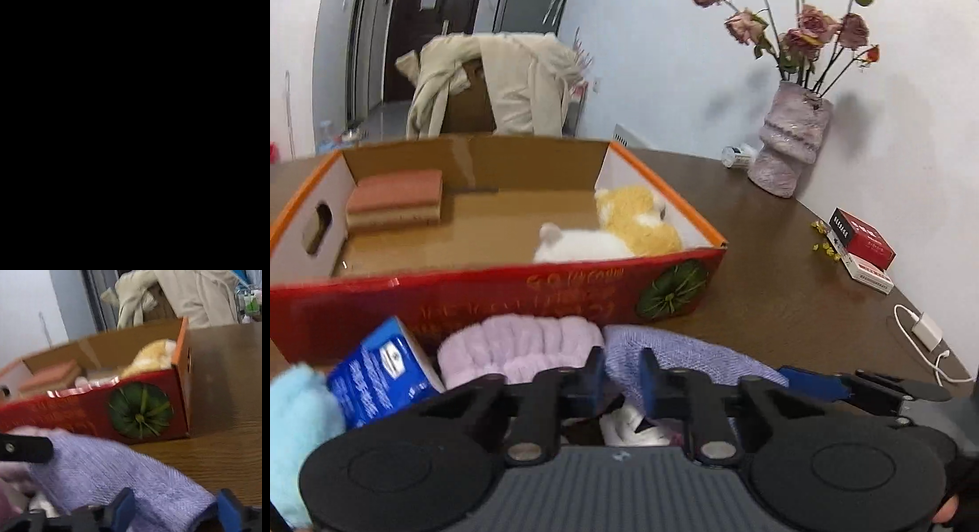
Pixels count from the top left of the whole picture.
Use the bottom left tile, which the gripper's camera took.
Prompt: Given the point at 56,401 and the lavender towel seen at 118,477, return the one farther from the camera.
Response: My answer is the point at 56,401.

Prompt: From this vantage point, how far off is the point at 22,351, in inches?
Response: Roughly 120 in.

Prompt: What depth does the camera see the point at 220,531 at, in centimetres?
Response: Approximately 14 cm.

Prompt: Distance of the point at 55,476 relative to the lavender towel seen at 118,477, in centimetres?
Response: About 4 cm, straight-line.

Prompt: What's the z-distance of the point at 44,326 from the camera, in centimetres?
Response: About 285 cm from the camera.

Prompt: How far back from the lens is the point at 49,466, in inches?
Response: The camera is 7 in from the point at 49,466.

